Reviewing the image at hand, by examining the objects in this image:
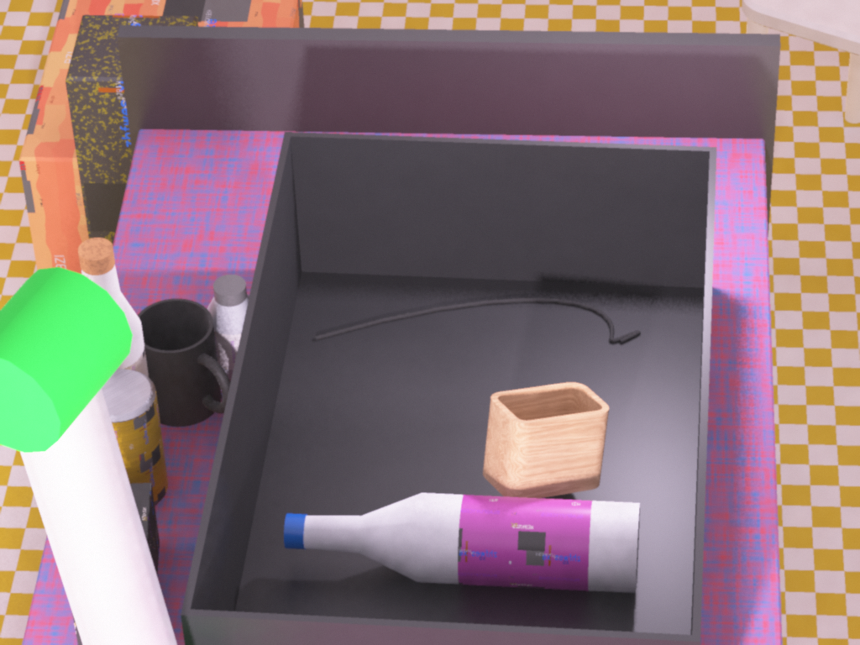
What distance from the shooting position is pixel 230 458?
234.1 cm

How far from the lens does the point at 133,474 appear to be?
2.45m

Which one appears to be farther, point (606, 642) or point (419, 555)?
point (419, 555)

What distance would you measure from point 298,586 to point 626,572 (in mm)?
285

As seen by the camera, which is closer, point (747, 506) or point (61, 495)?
point (61, 495)

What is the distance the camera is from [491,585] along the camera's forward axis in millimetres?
2393

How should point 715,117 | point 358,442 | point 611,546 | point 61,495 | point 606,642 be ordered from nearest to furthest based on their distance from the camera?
point 61,495 → point 606,642 → point 611,546 → point 358,442 → point 715,117

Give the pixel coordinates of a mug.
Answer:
(183, 361)

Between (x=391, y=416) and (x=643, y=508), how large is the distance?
10.01 inches

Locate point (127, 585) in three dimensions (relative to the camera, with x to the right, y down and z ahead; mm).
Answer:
(-219, 191, 2038)

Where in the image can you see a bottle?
(488, 541)

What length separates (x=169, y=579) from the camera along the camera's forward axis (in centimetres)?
243.2

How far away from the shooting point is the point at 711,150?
2.57m

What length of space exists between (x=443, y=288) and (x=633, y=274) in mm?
182

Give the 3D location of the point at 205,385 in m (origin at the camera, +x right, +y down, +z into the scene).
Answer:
(-0.204, 0.057, 2.552)

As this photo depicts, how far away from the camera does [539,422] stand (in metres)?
2.39

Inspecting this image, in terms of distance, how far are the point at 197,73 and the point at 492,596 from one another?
718 mm

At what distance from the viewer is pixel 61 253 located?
3935 mm

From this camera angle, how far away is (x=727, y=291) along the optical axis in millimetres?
2684
